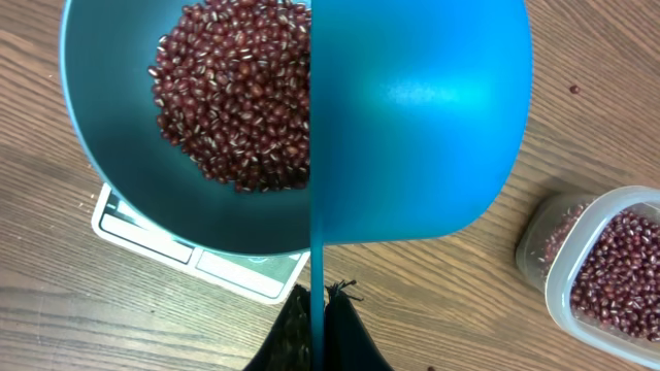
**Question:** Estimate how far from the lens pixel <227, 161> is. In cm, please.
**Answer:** about 20.2 cm

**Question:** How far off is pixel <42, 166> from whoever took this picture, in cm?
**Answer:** about 23.7 cm

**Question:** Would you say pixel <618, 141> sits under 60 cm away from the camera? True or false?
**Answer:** true

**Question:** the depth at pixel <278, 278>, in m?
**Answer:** about 0.258 m

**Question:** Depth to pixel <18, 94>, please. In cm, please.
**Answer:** about 22.6 cm

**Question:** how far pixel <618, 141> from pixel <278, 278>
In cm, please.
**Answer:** about 31.4 cm

